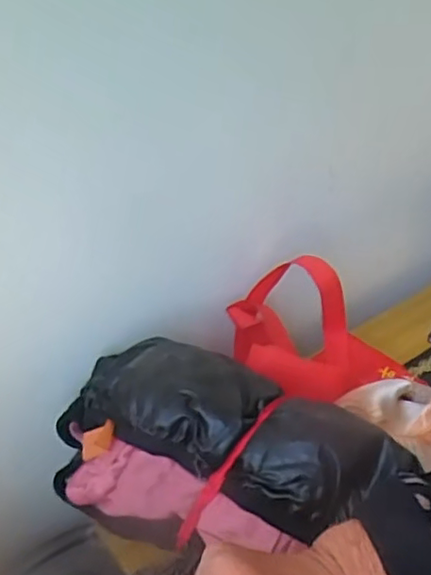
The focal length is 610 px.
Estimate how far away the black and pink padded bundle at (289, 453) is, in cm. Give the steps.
Edge pixels: (55, 425), (419, 470)
Actual span ≈ 28.3 cm
Apparent span = √((419 - 55)² + (470 - 425)²) = 367 px
Distance from the camera = focal length · actual span / apparent span = 610 · 28.3 / 367 = 47.0 cm
